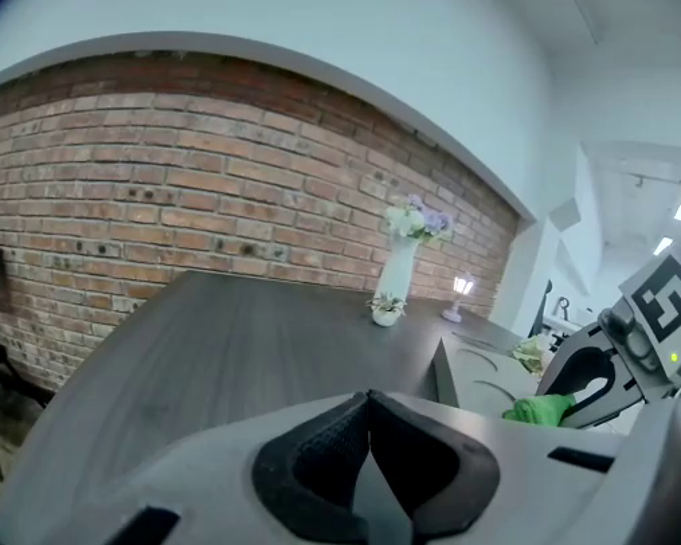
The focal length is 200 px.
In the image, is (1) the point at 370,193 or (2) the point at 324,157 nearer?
(2) the point at 324,157

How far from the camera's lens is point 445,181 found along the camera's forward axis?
2.651 feet

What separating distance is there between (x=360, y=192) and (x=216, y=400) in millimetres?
699

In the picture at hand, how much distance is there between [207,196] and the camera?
54.3 cm

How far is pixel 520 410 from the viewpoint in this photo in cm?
10.5

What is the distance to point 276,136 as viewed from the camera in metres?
0.566

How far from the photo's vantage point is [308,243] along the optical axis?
0.681m

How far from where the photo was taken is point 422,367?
1.079 ft

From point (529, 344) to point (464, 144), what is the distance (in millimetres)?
731

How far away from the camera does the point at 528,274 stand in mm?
977

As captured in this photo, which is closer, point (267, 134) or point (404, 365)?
point (404, 365)

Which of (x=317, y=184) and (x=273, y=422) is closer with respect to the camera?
(x=273, y=422)

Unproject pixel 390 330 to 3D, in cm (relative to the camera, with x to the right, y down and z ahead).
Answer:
(12.0, 14.1, 46.7)

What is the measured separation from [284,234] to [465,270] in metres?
0.925

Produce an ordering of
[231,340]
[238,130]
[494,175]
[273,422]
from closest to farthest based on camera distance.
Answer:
1. [273,422]
2. [231,340]
3. [238,130]
4. [494,175]

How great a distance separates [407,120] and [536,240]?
1101 mm

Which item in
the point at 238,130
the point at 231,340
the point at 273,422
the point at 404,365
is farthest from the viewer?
the point at 238,130

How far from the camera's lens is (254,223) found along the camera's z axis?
0.609 metres

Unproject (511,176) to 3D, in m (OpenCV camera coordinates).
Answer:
(0.826, -0.500, 0.768)

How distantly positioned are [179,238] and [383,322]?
63.9 centimetres

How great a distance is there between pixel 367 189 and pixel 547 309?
8.327 ft

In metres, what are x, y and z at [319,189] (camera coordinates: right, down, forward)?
(-0.072, -0.272, 0.650)

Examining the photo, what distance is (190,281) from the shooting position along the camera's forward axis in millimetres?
480
